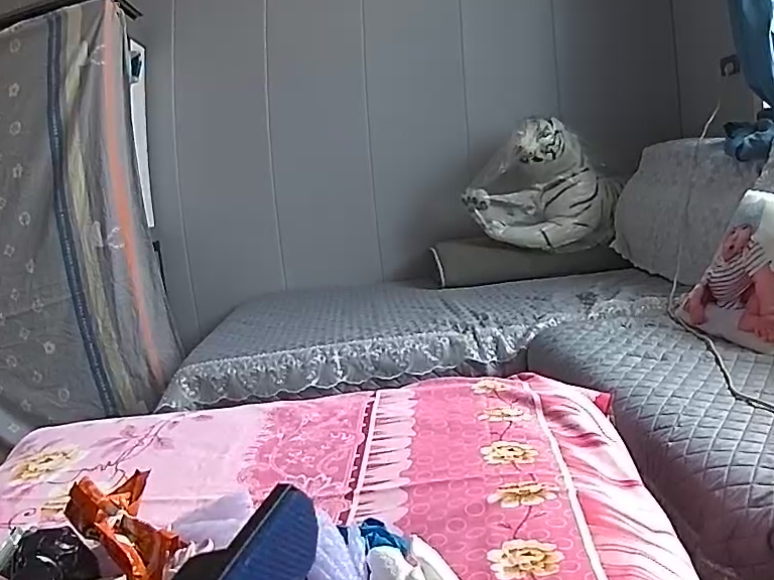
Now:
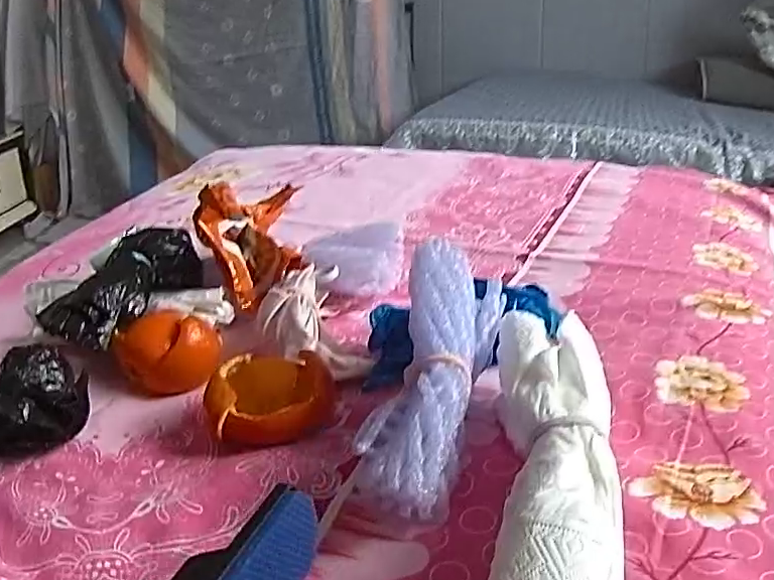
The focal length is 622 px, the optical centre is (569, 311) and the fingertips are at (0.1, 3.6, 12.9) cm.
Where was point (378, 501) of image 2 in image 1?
out of view
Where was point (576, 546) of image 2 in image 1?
out of view
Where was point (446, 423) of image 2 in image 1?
out of view
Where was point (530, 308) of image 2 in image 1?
[383, 541]
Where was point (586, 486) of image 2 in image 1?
out of view
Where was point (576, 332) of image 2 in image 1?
[424, 550]
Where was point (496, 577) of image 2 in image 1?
out of view
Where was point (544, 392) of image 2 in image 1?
out of view
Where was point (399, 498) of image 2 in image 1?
out of view
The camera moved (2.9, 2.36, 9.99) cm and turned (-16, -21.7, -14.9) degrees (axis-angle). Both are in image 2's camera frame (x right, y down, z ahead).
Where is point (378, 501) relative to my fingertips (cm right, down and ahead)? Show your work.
In image 1: out of view, so can't triangulate
Depth by eye ≈ 23.1 cm
Right of the camera ≈ -7.6 cm
Down from the camera ≈ 7.6 cm
From the fingertips = (right, down, depth) - fingertips = (-7.6, 7.6, 23.1) - (0.1, 3.6, 12.9) = (-7.7, 4.0, 10.2) cm
Between the fingers? no
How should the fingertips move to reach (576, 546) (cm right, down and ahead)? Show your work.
In image 1: out of view, so can't triangulate
Depth by eye ≈ 17.1 cm
Right of the camera ≈ 0.2 cm
Down from the camera ≈ 6.8 cm
From the fingertips = (right, down, depth) - fingertips = (0.2, 6.8, 17.1) - (0.1, 3.6, 12.9) = (0.1, 3.2, 4.2) cm
Between the fingers? no
